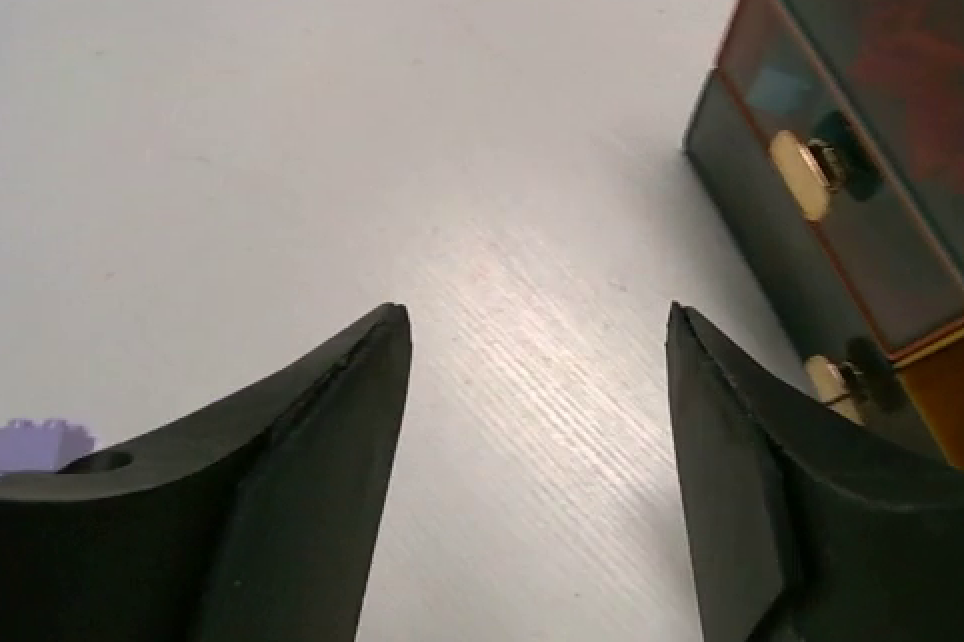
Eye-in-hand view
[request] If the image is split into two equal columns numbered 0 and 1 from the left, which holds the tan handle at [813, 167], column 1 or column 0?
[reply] Column 1.
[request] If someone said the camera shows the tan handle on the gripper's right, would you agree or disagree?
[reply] Agree.
